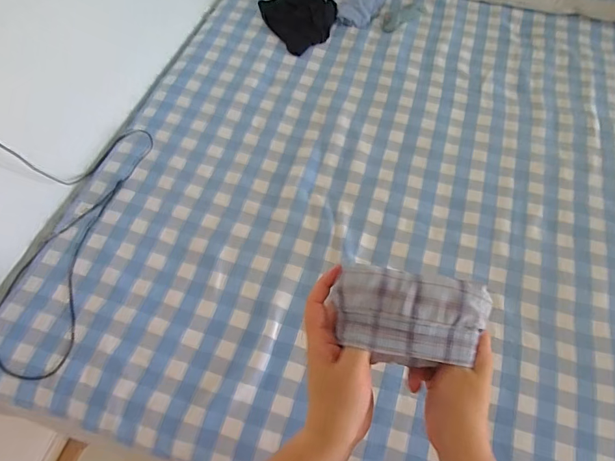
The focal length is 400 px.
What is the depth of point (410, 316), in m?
0.342
